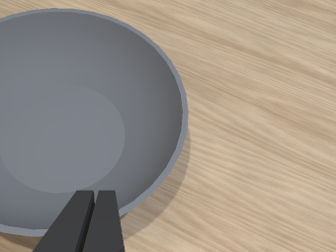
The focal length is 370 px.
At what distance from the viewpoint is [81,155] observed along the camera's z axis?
0.205 meters

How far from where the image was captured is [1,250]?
0.579 ft

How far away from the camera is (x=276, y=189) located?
0.216 meters

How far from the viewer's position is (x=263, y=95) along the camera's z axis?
0.250m

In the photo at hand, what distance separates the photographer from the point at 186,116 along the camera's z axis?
7.45 inches

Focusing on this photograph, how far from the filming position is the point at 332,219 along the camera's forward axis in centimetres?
21.1

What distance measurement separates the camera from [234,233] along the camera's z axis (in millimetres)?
198

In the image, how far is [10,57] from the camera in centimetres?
21.5

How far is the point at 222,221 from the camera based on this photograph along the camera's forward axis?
20.1cm
